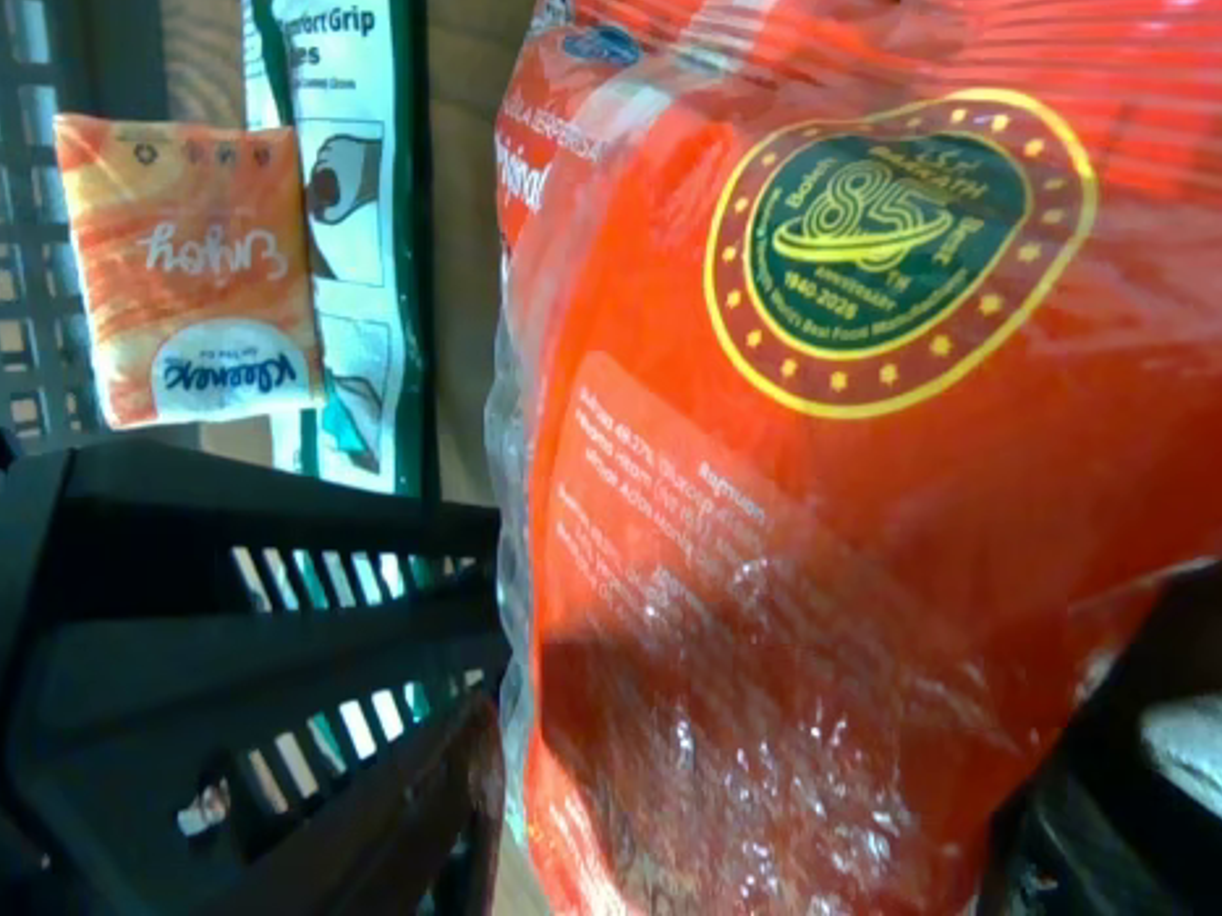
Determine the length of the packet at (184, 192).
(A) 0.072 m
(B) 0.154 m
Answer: (A)
